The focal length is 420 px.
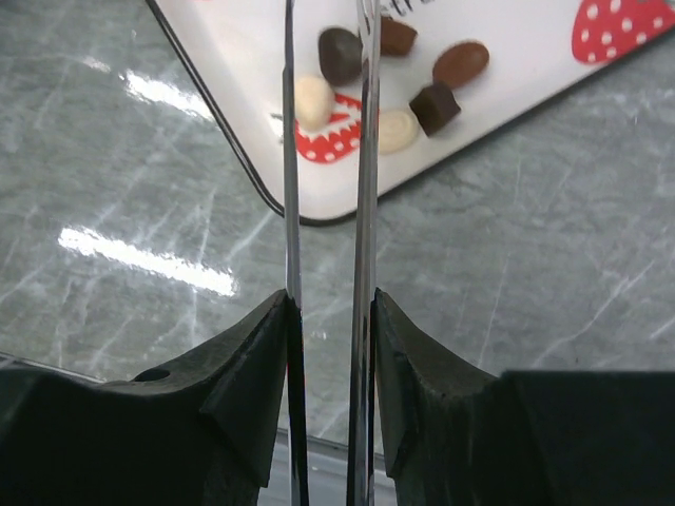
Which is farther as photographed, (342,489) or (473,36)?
(342,489)

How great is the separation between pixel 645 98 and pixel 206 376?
13.45 inches

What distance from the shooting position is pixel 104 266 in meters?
0.27

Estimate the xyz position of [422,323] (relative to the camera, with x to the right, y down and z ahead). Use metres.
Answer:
(0.054, 0.051, 0.292)

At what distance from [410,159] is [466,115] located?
0.05 meters

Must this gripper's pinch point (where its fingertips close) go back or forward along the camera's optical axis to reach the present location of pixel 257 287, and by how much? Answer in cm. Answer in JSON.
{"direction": "forward", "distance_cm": 13.3}

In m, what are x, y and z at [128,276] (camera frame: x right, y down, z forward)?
(-0.146, 0.017, 0.276)

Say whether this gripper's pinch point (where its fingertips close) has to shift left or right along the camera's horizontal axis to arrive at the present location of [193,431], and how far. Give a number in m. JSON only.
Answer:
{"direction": "left", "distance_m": 0.017}

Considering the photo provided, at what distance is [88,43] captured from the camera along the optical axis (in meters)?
0.26

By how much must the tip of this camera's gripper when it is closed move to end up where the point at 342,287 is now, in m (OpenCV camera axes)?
(0.003, 0.007, 0.137)

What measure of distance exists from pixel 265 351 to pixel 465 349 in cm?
22.2

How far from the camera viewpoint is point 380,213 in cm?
28.3

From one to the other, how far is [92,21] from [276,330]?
259 millimetres

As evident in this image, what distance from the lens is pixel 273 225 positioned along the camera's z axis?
10.97 inches

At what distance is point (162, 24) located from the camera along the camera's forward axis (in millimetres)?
246

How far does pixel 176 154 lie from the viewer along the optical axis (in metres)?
0.27

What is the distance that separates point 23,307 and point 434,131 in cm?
29.5

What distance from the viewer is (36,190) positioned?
267 millimetres

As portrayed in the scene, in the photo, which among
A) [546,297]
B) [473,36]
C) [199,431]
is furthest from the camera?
[546,297]

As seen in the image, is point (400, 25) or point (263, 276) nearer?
point (400, 25)

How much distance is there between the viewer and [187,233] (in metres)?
0.28

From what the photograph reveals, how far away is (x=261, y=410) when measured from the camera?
101mm

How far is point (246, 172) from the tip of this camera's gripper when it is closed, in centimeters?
14.0

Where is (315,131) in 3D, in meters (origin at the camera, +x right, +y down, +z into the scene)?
(-0.019, -0.078, 0.270)

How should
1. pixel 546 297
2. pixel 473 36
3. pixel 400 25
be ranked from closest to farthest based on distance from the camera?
pixel 400 25 < pixel 473 36 < pixel 546 297

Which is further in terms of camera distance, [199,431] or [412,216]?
[412,216]

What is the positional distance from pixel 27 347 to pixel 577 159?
398 millimetres
